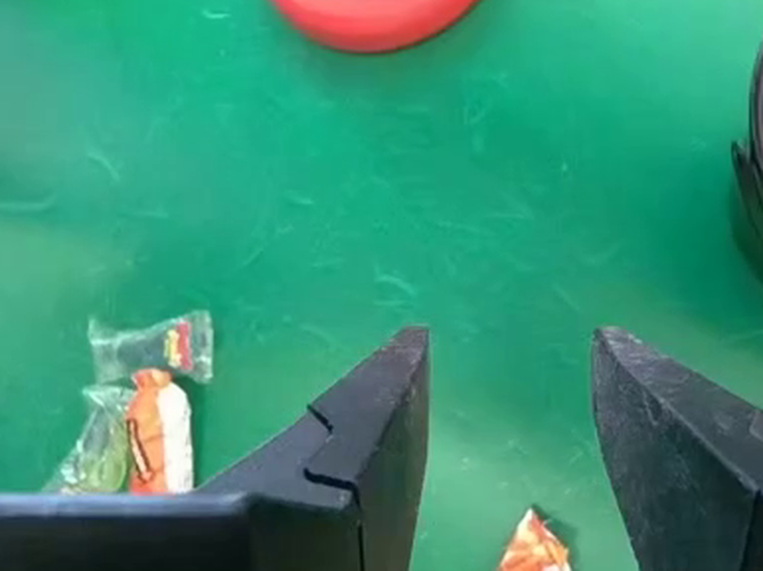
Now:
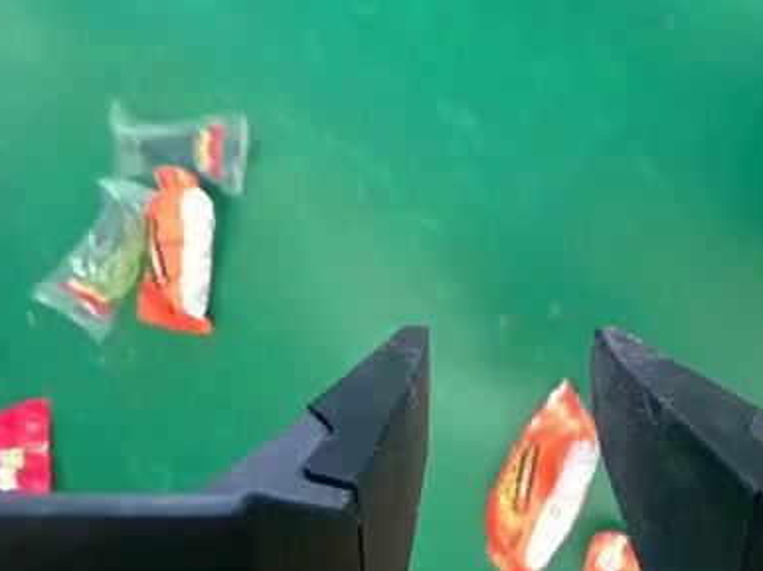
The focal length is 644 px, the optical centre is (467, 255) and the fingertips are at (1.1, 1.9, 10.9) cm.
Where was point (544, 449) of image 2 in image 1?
out of view
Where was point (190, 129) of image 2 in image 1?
[160, 331]
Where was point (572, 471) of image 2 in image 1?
out of view
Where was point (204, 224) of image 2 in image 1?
[180, 415]
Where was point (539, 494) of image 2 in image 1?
out of view
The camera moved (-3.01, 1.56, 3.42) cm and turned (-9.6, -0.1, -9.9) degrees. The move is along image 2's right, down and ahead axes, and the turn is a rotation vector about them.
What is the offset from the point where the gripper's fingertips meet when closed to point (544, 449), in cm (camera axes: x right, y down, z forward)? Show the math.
In image 1: out of view, so can't triangulate
Estimated depth ≈ 26.9 cm
Right of the camera = (x − centre x) × depth / focal length = (544 − 467) × 26.9 / 644 = 3.2 cm
Down from the camera = (y − centre y) × depth / focal length = (449 − 255) × 26.9 / 644 = 8.1 cm
From the fingertips = (right, down, depth) − fingertips = (3.2, 8.1, 26.9) − (1.1, 1.9, 10.9) = (2.1, 6.2, 16.0) cm
If I closed now, would that point be between the fingertips? no
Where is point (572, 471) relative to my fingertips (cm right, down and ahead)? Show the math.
In image 1: out of view, so can't triangulate
Estimated depth ≈ 26.6 cm
Right of the camera = (x − centre x) × depth / focal length = (572 − 467) × 26.6 / 644 = 4.3 cm
Down from the camera = (y − centre y) × depth / focal length = (471 − 255) × 26.6 / 644 = 8.9 cm
From the fingertips = (right, down, depth) − fingertips = (4.3, 8.9, 26.6) − (1.1, 1.9, 10.9) = (3.2, 7.0, 15.7) cm
If I closed now, would that point be between the fingertips? no
